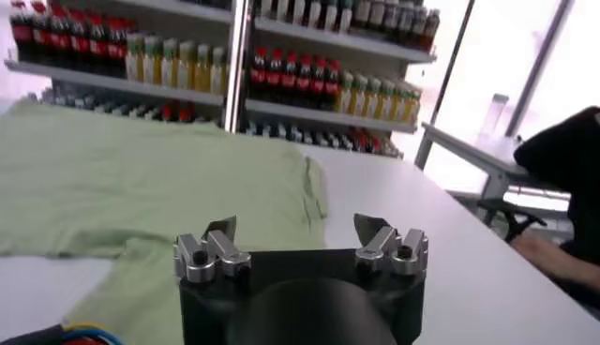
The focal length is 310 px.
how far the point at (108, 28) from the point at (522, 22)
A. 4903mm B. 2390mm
B

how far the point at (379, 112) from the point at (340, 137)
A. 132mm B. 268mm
B

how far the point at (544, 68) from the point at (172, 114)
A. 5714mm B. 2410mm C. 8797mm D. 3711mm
B

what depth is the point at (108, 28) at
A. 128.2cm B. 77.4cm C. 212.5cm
A

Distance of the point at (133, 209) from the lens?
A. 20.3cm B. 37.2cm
B

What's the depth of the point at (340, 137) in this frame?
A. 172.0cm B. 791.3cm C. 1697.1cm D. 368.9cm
A

